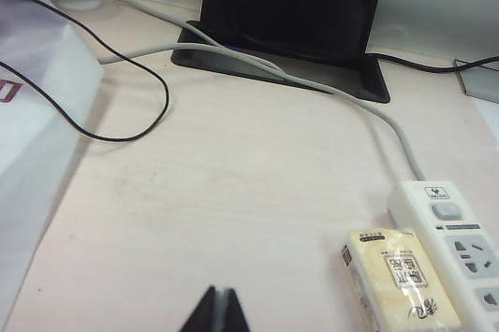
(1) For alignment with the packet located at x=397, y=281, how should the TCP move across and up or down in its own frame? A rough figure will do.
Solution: right: 10 centimeters and down: 15 centimeters
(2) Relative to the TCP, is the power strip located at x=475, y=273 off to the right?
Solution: yes
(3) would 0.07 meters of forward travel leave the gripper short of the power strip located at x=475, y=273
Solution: yes
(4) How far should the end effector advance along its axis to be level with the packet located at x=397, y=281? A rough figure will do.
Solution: 13 centimeters
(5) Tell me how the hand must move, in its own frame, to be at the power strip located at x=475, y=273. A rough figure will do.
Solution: right: 15 centimeters, down: 15 centimeters and forward: 14 centimeters
